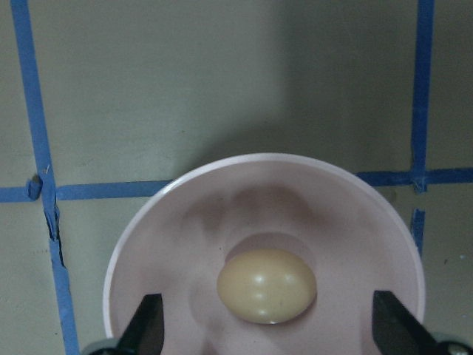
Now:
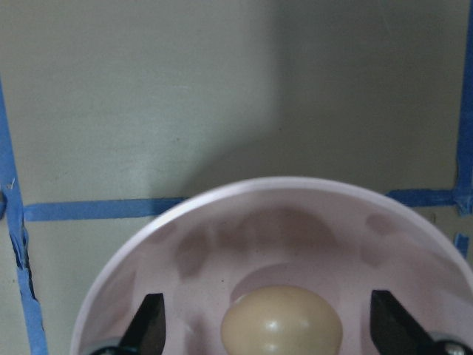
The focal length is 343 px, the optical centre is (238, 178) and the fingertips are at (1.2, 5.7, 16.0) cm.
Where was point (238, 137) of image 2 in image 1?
[232, 129]
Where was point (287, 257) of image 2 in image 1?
[273, 227]
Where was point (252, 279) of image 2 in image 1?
[243, 245]
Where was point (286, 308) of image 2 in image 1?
[270, 265]
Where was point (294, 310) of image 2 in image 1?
[277, 267]
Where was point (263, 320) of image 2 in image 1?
[252, 275]
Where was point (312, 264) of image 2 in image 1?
[294, 233]
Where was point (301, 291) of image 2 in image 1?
[284, 253]
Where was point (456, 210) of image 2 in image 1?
[413, 189]
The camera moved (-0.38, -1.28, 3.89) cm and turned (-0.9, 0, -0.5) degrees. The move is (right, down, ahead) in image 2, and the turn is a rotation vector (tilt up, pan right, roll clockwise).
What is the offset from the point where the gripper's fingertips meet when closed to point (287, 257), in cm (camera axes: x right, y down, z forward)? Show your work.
Match in image 1: (273, 227)
Lens distortion: small
With the camera's turn undone = (273, 227) rotated by (0.9, 0, 0.5) degrees = (273, 222)
Disparity in y = 222 − 257 = -35 px
Pixels from centre = 222 − 178 = 44 px
Depth = (focal length × move down − pixels from centre × move ahead) ÷ disparity = (343 × (-1.28) − 44 × 3.89) ÷ (-35) = (-439.04 − 171.16) ÷ (-35) = -610.2 ÷ (-35) = 17.4 cm
Right of the camera = (x − centre x) × depth ÷ focal length = (287 − 238) × 17.4 ÷ 343 = 2.5 cm
Down from the camera = (y − centre y) × depth ÷ focal length = (257 − 178) × 17.4 ÷ 343 = 4.0 cm
From the fingertips = (right, down, depth) − fingertips = (2.5, 4.0, 17.4) − (1.2, 5.7, 16.0) = (1.3, -1.7, 1.4) cm
Between the fingers? no
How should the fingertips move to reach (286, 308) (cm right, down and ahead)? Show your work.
Match in image 1: (270, 265)
Lens distortion: small
With the camera's turn undone = (270, 265) rotated by (0.9, 0, 0.5) degrees = (269, 260)
Disparity in y = 260 − 308 = -48 px
Pixels from centre = 260 − 178 = 82 px
Depth = (focal length × move down − pixels from centre × move ahead) ÷ disparity = (343 × (-1.28) − 82 × 3.89) ÷ (-48) = (-439.04 − 318.98) ÷ (-48) = -758.02 ÷ (-48) = 15.8 cm
Right of the camera = (x − centre x) × depth ÷ focal length = (286 − 238) × 15.8 ÷ 343 = 2.2 cm
Down from the camera = (y − centre y) × depth ÷ focal length = (308 − 178) × 15.8 ÷ 343 = 6.0 cm
From the fingertips = (right, down, depth) − fingertips = (2.2, 6.0, 15.8) − (1.2, 5.7, 16.0) = (1.0, 0.3, -0.2) cm
Between the fingers? yes
